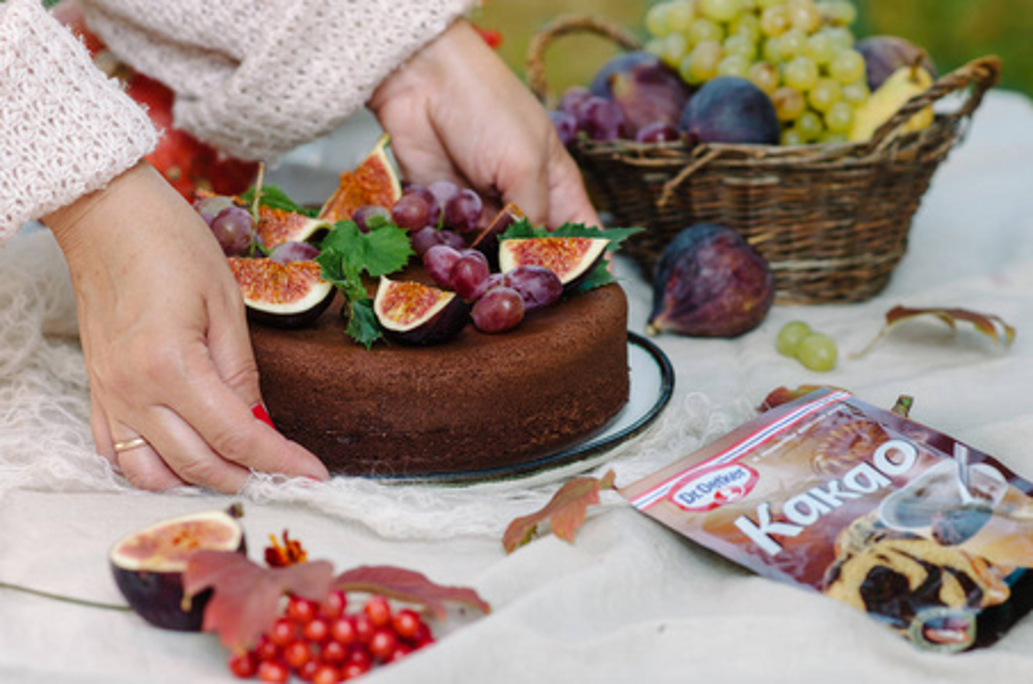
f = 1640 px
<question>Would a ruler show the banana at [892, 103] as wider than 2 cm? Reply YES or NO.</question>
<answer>YES</answer>
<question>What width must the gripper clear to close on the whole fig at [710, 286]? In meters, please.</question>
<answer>0.063</answer>
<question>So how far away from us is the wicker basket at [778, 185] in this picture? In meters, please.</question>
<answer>0.910</answer>
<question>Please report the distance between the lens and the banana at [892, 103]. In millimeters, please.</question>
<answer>950</answer>
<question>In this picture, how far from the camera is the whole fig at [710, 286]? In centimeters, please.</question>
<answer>89.2</answer>
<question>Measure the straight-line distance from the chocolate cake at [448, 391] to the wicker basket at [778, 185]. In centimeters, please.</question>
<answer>29.3</answer>
